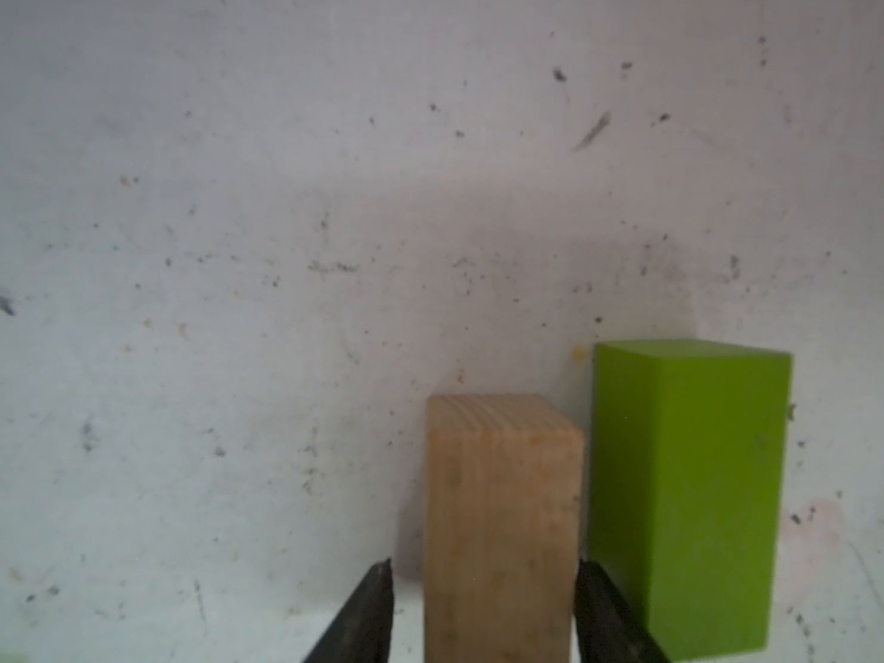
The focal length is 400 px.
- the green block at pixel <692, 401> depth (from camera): 7.6cm.
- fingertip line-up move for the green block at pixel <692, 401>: Right by 4.1cm / up by 4.6cm.
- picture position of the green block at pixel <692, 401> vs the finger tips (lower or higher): Higher.
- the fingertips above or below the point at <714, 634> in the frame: Above.
